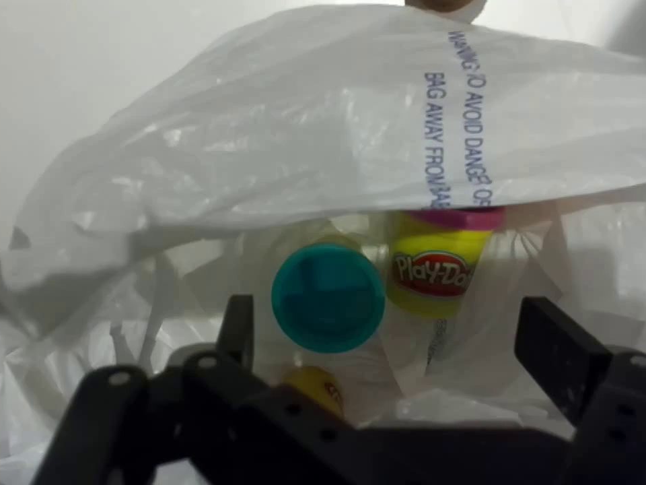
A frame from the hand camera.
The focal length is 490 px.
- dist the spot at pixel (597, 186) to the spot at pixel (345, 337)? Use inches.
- Roughly 4.9 in
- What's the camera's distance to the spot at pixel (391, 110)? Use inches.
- Roughly 5.9 in
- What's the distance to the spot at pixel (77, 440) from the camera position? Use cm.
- Roughly 8.6 cm
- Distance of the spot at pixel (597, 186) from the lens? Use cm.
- Roughly 15.3 cm
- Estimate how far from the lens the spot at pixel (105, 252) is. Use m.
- Roughly 0.150 m
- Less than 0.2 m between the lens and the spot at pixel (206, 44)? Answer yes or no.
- No
